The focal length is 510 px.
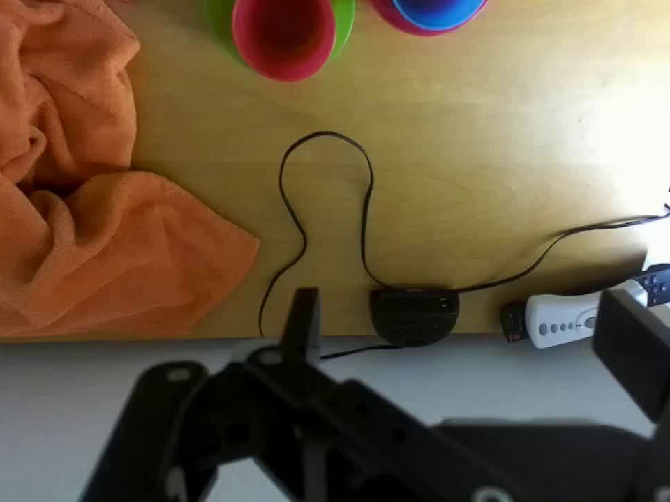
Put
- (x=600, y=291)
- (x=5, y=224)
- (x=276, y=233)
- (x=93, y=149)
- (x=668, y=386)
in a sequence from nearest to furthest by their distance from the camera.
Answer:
(x=668, y=386) → (x=5, y=224) → (x=93, y=149) → (x=276, y=233) → (x=600, y=291)

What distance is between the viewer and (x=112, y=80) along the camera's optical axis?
1.449 feet

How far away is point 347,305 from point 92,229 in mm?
277

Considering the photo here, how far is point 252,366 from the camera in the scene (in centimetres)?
11.1

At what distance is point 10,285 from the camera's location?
1.474ft

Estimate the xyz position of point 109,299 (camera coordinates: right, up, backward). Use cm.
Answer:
(-22.6, -4.9, -52.6)

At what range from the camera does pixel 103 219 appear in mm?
466

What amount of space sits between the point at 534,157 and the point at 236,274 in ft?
1.108

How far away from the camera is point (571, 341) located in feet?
2.028

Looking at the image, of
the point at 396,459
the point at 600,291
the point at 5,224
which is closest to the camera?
the point at 396,459

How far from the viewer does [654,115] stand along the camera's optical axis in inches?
19.83

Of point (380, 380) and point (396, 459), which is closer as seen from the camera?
point (396, 459)

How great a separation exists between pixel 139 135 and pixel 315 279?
0.232 metres

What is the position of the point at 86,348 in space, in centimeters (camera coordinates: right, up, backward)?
(-29.2, -11.5, -61.8)

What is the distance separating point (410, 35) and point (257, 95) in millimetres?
151

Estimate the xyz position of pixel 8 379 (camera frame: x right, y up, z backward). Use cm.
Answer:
(-35.7, -14.1, -57.8)

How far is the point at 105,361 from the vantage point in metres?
0.602

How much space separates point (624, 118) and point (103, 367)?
0.620 metres

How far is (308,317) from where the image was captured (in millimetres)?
135

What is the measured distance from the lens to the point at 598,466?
8.2 centimetres

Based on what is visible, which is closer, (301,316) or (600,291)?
(301,316)

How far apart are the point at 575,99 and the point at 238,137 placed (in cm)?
33.3

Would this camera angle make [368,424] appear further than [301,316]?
No
